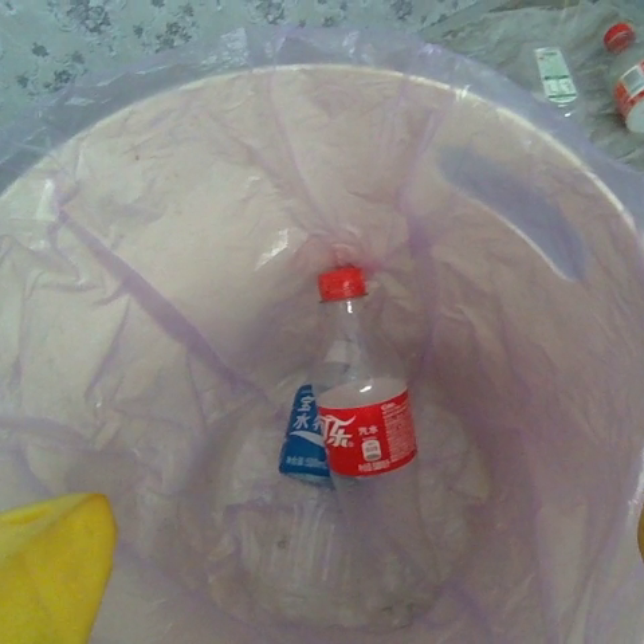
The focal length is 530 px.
Sorting detections by x descending, would the bin at (134, 242) come after or before an object sitting exactly at the image centre?
1: before
2: after
Answer: 2
Say the bin at (134, 242) is blown rightward. Does it drift toward the middle or the edge of the image?
1: the edge
2: the middle
Answer: 2
